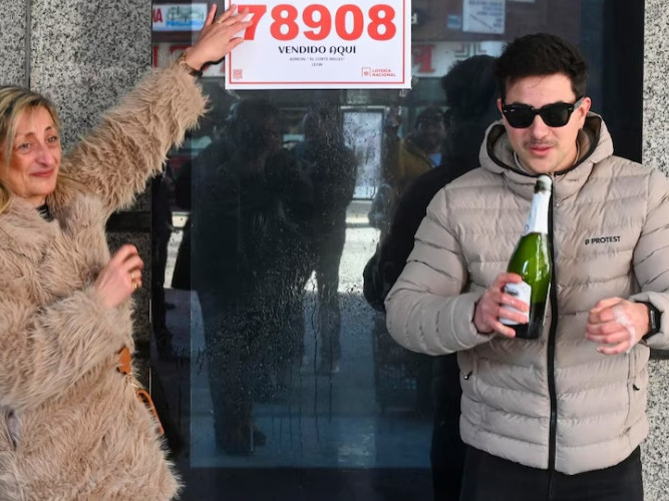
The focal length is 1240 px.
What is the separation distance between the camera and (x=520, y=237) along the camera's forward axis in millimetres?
3190

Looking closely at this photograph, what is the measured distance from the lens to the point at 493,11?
371 centimetres

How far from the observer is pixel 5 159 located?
3.21m

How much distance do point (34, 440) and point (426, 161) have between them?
1.41m

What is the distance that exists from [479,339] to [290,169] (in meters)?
0.97

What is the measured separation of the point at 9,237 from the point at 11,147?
0.24 m

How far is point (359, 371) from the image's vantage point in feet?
12.6

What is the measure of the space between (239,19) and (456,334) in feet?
4.06

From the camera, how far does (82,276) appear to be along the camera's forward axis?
334 centimetres

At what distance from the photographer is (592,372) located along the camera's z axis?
320 centimetres

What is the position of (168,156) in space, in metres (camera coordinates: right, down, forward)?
(-0.51, -0.29, 3.76)

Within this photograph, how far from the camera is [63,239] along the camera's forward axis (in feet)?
10.9

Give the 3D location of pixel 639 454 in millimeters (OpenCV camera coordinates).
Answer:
(818, 548, 3350)

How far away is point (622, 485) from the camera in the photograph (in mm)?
3280

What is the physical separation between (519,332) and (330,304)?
899mm

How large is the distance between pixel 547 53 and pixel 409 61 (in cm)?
64

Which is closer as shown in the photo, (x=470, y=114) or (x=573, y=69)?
(x=573, y=69)

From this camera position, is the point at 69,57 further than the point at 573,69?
Yes

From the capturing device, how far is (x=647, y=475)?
4.07 meters

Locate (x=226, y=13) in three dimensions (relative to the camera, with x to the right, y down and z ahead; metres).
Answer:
(-0.32, -0.71, 3.69)
